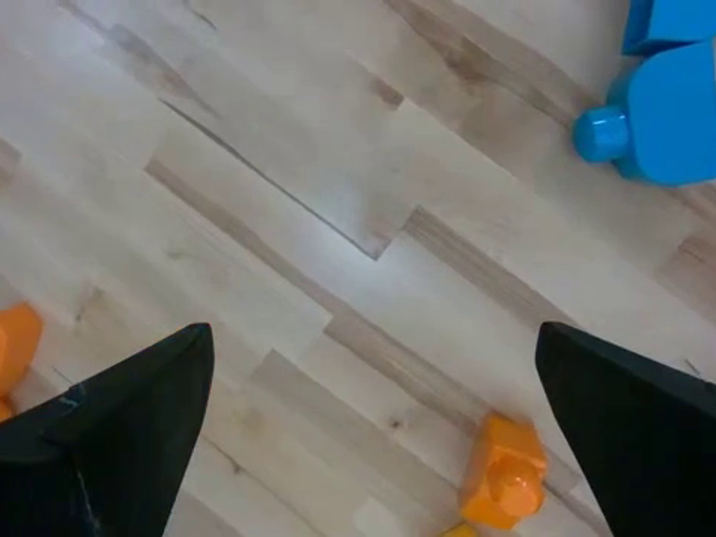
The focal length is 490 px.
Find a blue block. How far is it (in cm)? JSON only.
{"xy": [652, 132], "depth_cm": 23.0}
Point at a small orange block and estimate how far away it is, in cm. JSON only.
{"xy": [500, 492], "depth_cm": 25.6}
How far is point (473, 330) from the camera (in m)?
0.294
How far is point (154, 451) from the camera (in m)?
0.079
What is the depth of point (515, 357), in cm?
29.2
